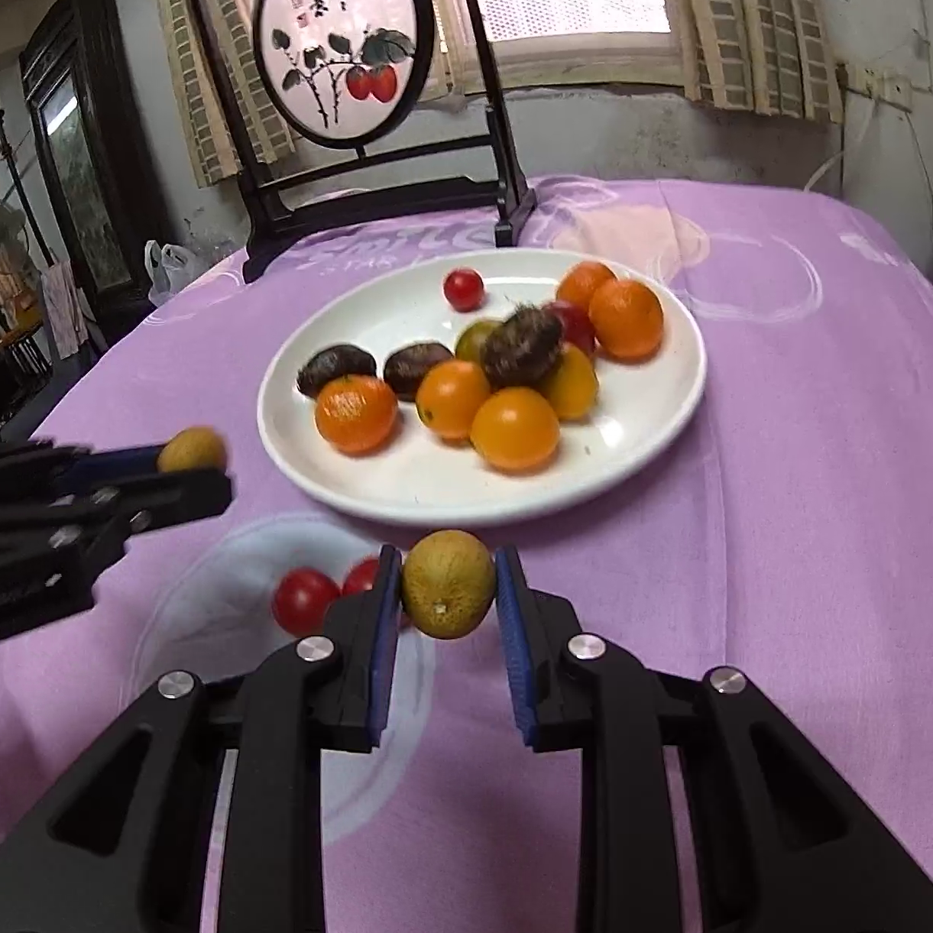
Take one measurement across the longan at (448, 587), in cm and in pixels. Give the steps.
Actual size: about 2.8 cm
Edges: (448, 529), (448, 639)
Size in the image = 639 - 529 = 110 px
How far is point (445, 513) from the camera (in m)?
0.171
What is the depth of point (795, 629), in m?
0.130
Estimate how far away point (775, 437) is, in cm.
19.3
